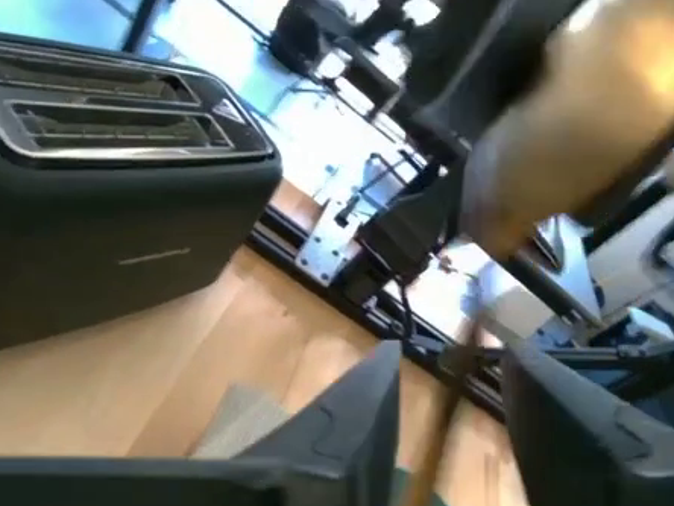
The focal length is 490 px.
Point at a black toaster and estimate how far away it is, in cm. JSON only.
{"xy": [81, 207], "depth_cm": 28.4}
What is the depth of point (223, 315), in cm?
51.1
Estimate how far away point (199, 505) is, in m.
0.036
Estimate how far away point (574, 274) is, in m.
1.150
